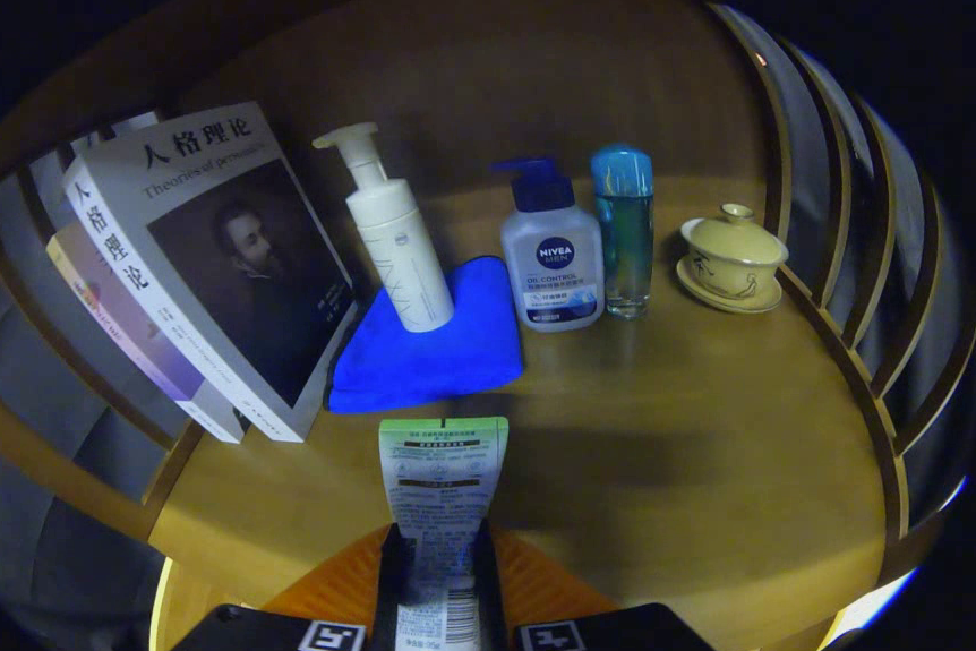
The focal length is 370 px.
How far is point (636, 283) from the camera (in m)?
0.22
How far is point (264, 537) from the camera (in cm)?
20.1
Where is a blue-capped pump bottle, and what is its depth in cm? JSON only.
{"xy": [550, 229], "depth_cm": 18.4}
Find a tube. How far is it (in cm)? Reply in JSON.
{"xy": [434, 493], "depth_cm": 12.7}
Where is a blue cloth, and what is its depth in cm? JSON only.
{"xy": [404, 368], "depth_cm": 24.1}
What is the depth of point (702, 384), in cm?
18.7
